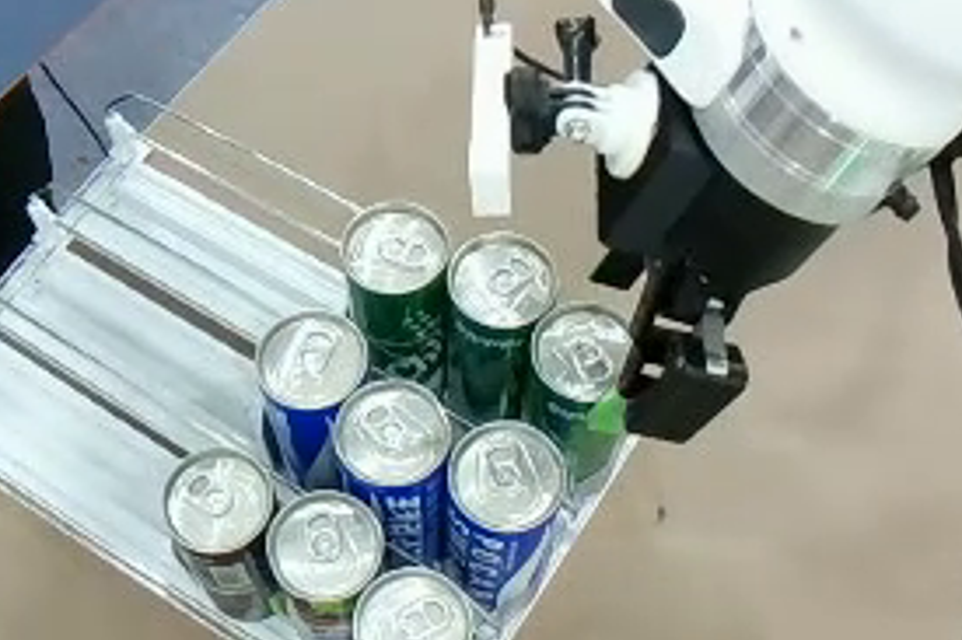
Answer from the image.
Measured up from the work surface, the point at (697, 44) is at 33.4 centimeters.
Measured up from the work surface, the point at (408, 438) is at 14.2 centimeters.
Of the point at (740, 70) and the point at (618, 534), the point at (618, 534) is lower.
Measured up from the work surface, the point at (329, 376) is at 13.8 centimeters.
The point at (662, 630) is 0.0 centimeters above the work surface.
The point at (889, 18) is 38.9 centimeters above the work surface.
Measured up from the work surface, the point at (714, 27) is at 34.1 centimeters.
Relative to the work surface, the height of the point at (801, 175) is 31.9 centimeters.
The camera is 64.9 centimeters above the work surface.
